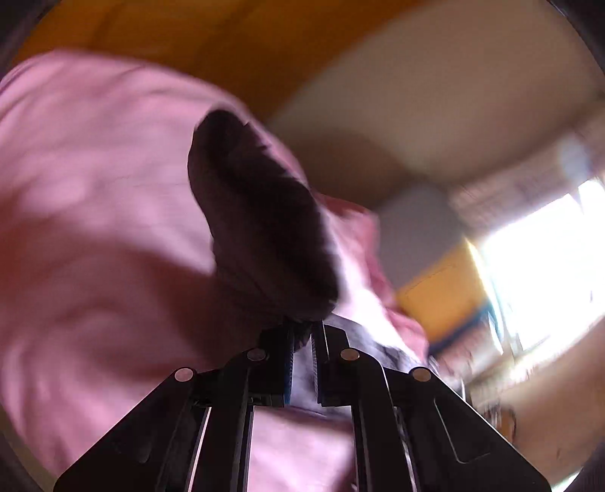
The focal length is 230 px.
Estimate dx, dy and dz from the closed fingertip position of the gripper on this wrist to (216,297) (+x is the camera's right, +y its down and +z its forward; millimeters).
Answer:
(-86, 11, 92)

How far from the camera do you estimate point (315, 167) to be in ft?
4.137

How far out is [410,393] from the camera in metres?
0.060

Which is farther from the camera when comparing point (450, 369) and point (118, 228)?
point (450, 369)

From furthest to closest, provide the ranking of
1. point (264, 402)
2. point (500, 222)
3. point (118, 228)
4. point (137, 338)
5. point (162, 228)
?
point (500, 222), point (162, 228), point (118, 228), point (137, 338), point (264, 402)

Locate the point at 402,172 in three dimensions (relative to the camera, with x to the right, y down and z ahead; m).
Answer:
(0.539, -0.432, 1.123)

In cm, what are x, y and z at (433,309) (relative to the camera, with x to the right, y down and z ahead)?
(65.0, 28.3, 100.6)

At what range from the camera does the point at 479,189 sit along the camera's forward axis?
0.904 m

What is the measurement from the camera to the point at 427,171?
1074 millimetres

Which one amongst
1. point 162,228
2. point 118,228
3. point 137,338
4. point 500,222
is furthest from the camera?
point 500,222

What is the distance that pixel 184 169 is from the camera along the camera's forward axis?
26.9 centimetres

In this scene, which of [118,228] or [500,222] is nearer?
[118,228]

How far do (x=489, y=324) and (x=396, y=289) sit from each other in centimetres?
60.0

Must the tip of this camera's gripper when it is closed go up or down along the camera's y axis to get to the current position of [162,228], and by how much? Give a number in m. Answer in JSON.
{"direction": "up", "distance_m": 0.059}

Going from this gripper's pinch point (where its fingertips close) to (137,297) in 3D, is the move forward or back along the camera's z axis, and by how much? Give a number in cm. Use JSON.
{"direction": "forward", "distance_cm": 3.0}

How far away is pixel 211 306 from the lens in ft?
0.696

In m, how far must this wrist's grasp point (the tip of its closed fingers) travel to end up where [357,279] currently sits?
0.369

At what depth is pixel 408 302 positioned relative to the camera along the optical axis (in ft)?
3.358

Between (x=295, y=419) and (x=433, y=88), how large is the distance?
1.438 meters

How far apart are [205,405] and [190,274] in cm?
17.5

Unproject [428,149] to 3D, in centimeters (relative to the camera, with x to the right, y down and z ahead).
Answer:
(67.3, -54.7, 102.7)

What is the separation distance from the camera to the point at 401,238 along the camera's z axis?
0.974 meters

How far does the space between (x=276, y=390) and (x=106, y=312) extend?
16.2 cm

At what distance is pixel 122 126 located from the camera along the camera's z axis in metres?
0.206

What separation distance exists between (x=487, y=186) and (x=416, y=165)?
415mm

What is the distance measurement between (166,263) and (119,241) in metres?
0.054
